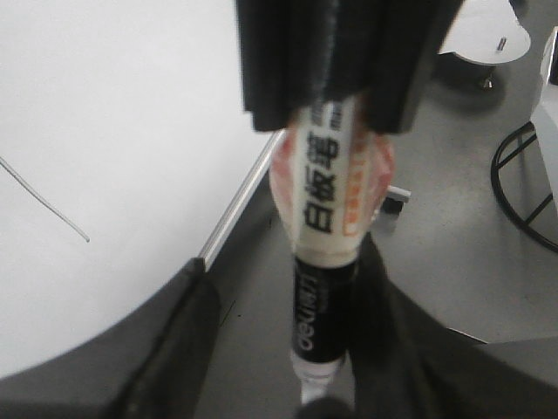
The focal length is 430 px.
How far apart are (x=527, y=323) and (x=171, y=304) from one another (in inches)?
44.94

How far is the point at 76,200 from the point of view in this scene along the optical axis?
330mm

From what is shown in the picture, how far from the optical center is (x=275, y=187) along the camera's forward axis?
0.089 meters

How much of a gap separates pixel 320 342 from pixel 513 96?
160.4 cm

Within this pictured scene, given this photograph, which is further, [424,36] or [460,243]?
[460,243]

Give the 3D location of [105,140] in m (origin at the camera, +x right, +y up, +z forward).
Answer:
(-0.144, 0.041, 0.355)

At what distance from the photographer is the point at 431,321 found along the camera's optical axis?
3.41 inches

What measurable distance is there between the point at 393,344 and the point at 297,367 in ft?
0.101

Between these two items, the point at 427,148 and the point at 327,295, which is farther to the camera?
the point at 427,148

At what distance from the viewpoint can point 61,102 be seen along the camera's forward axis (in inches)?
12.67

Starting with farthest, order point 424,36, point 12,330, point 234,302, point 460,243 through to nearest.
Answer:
point 460,243 > point 234,302 > point 12,330 > point 424,36

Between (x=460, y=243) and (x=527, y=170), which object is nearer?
(x=460, y=243)

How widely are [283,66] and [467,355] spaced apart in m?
0.058

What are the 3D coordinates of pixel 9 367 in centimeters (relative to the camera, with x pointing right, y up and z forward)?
(-18.1, -11.9, 28.8)

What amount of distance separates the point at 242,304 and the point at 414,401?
1037 millimetres

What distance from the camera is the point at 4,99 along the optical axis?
0.945ft

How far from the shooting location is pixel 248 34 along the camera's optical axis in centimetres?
6.6

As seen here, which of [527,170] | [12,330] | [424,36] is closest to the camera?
[424,36]

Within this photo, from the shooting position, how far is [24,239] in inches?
11.58

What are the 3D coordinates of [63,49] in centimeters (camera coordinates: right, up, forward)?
(-16.1, 10.4, 32.0)

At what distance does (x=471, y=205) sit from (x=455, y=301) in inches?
11.84

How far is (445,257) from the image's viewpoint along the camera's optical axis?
114.5 centimetres

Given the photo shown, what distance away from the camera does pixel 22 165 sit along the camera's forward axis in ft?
0.971
